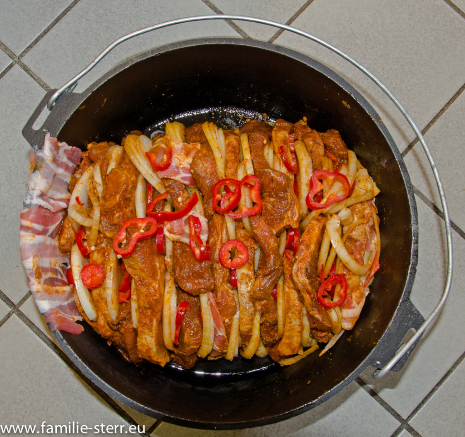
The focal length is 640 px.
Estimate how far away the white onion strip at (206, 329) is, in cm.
57.2
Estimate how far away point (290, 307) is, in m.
0.575
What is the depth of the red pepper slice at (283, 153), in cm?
58.7
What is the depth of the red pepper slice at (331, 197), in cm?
58.1
